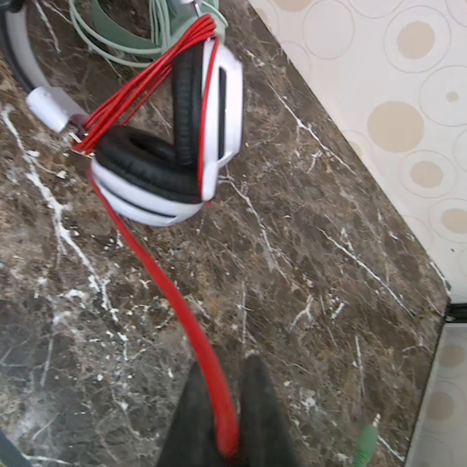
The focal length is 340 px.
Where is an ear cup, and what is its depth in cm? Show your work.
Pixel: (133, 154)
Edge pixels: (101, 138), (198, 187)
Size in the image = √((198 − 101)² + (187 − 138)²) = 109 px
Physical size ≈ 8.3 cm
Depth = focal length × physical size / size in the image = 340 × 8.3 / 109 = 25.9 cm
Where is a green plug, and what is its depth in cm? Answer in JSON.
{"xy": [370, 433], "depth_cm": 51.4}
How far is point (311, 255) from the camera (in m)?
0.587
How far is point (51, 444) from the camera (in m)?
0.337
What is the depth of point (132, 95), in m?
0.272
